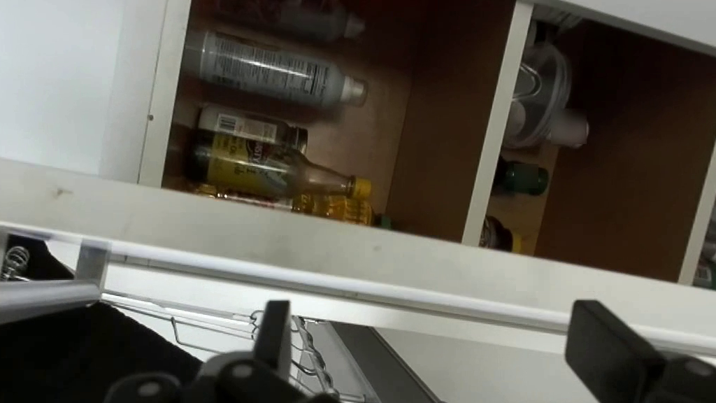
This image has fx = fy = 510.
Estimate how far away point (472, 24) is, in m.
0.56
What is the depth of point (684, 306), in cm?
18.6
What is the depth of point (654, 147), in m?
0.60
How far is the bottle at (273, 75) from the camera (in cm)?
55.3
